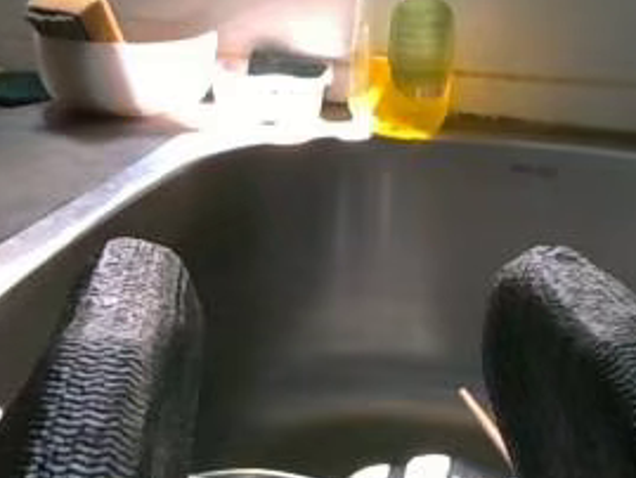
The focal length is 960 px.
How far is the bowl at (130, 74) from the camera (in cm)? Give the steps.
Real size ~ 12.0 cm
Edges: (41, 74), (211, 74)
Size in the image = 211 - 41 = 170 px
Depth = focal length * real size / size in the image = 960 * 12.0 / 170 = 67.8 cm
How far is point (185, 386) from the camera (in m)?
0.087
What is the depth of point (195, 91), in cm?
68.3
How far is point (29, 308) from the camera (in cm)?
39.8
